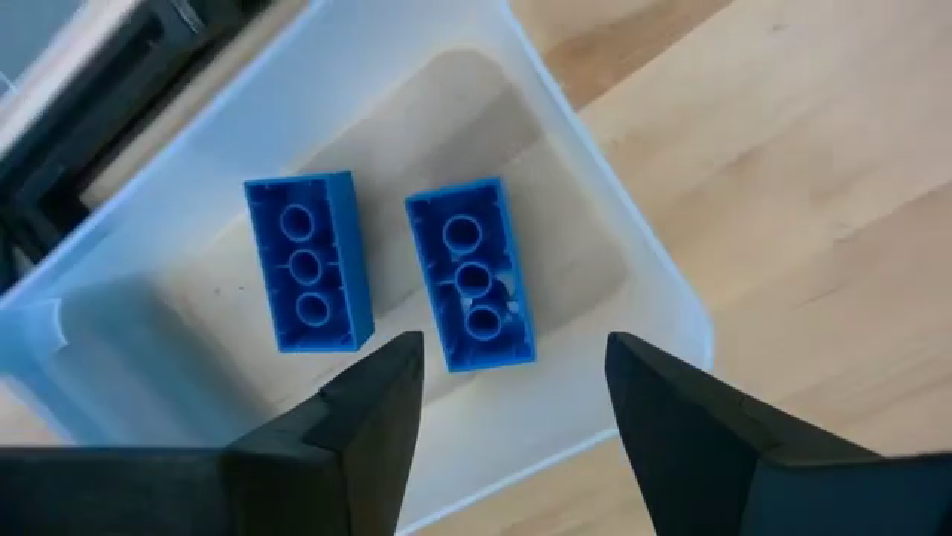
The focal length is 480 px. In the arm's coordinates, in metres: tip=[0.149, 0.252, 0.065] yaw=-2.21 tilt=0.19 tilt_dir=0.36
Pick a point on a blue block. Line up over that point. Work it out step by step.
Blue block: pixel (305, 222)
Spot straight below the gripper: (539, 273)
Offset right in the image ≈ -0.084 m
Offset up in the image ≈ 0.021 m
Image right, in the arm's axes = (cos(yaw), sin(yaw)) = (cos(-2.21), sin(-2.21)) = (-0.597, -0.803)
Image up, in the arm's axes = (-sin(yaw), cos(yaw)) = (0.803, -0.597)
Move = offset right · image right + offset up · image up = -0.084 · (-0.597, -0.803) + 0.021 · (0.803, -0.597) = (0.067, 0.055) m
Target = tip + move = (0.149, 0.252) + (0.067, 0.055) = (0.216, 0.307) m
Length of the move = √(0.067² + 0.055²) = 0.087 m
Lined up before moving (within 0.02 m)? 0.087 ≥ 0.02, so no
